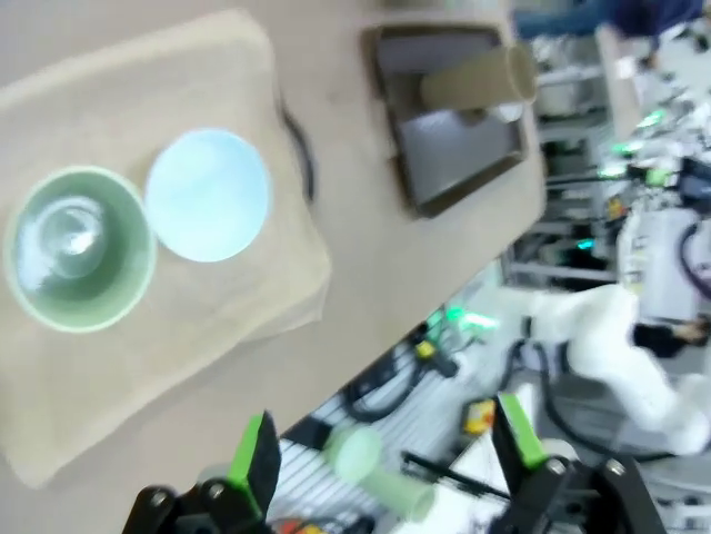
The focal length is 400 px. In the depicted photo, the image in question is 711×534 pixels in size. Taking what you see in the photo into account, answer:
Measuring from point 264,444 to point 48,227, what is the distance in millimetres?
261

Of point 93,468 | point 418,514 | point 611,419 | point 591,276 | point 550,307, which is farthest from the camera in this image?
point 611,419

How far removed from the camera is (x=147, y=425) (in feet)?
1.188

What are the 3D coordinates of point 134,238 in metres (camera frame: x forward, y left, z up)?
(0.226, 0.137, 0.022)

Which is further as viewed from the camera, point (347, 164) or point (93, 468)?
point (347, 164)

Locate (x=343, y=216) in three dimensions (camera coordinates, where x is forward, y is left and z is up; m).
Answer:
(0.507, 0.014, 0.072)

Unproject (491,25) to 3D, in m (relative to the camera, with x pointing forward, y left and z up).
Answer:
(0.663, -0.270, 0.491)

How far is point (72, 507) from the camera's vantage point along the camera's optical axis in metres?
0.300

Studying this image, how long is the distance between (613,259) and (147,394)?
2.637 m

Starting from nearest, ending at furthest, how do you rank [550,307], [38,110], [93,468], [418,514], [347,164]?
[38,110]
[93,468]
[347,164]
[418,514]
[550,307]

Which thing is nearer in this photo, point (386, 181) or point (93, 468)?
point (93, 468)

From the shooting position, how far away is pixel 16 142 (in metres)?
0.246

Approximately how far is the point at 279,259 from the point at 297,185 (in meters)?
0.083

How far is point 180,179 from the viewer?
0.311 m

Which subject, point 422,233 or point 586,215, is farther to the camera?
point 586,215

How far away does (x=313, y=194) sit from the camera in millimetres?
437

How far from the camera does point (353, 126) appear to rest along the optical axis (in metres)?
0.500

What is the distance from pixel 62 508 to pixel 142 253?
1.075 ft

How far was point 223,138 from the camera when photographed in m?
0.331

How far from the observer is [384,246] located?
0.562 metres

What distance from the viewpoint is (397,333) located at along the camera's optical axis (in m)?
0.600

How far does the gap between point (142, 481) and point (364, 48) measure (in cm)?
60.2

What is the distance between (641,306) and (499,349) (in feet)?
5.376
